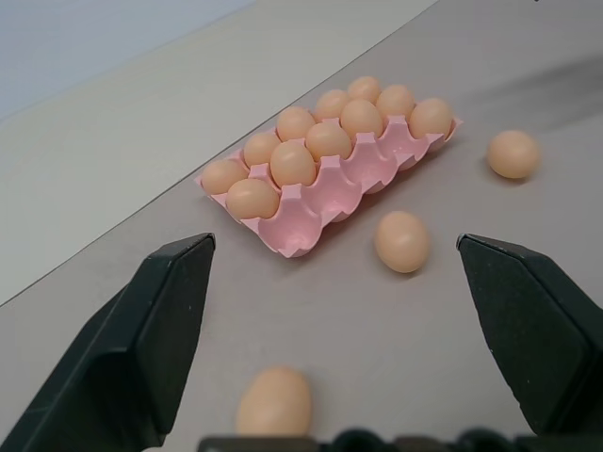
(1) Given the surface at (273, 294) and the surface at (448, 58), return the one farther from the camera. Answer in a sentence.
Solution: For the surface at (273, 294) versus the surface at (448, 58), the deeper object is the surface at (448, 58).
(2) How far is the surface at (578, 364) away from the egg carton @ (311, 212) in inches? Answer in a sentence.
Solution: Measured in 3D, the distance from the surface at (578, 364) to the egg carton @ (311, 212) is 9.4 inches.
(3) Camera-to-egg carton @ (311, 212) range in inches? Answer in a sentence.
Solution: Seen from the camera, the egg carton @ (311, 212) lies at a depth of 11.6 inches.
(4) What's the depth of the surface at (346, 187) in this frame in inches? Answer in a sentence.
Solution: From the lens, the surface at (346, 187) is about 12.2 inches away.
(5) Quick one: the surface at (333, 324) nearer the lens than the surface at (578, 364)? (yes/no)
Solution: no
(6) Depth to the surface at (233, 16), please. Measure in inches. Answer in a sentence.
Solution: Looking through the camera, the surface at (233, 16) is about 30.3 inches away.
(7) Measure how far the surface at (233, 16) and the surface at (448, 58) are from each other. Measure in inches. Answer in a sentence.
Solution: The distance of the surface at (233, 16) from the surface at (448, 58) is about 19.1 inches.
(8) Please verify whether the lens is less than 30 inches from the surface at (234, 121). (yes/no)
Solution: yes
